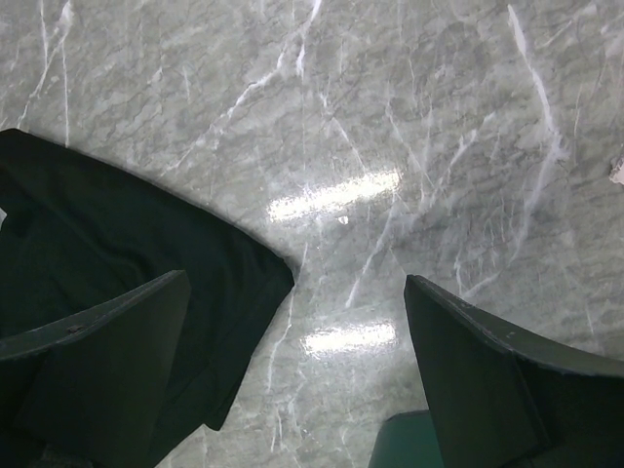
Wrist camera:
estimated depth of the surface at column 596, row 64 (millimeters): 231
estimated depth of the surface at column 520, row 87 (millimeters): 243
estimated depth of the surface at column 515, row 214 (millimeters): 254
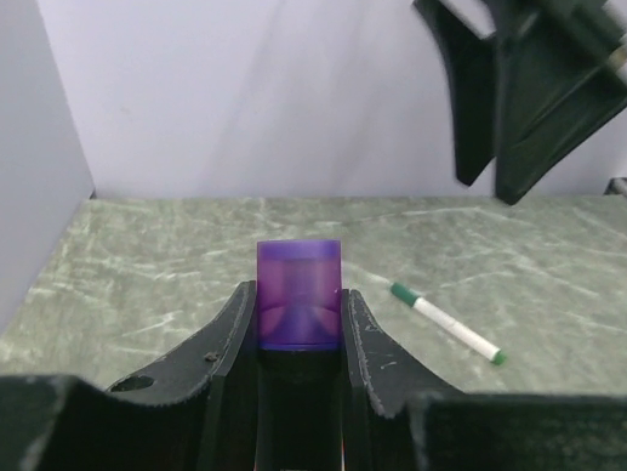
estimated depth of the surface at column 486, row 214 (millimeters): 582
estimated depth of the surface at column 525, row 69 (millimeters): 224
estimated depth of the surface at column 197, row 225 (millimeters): 557
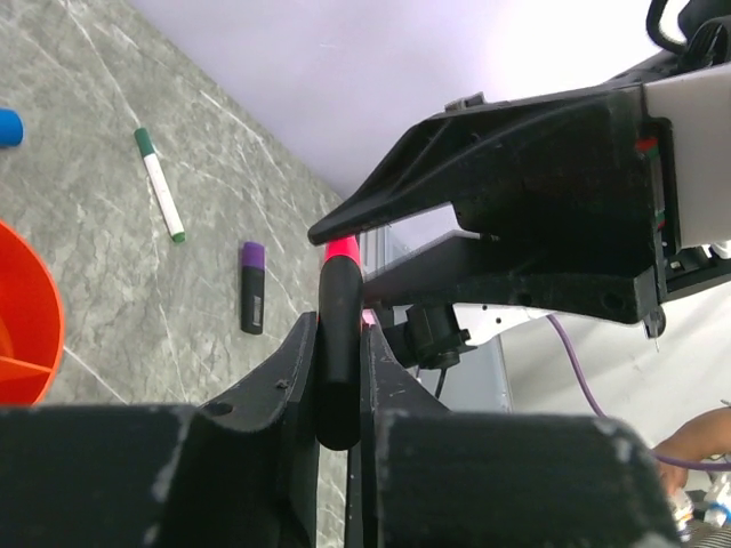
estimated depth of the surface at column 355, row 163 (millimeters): 729
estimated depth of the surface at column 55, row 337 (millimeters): 230
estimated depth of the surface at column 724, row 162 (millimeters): 137
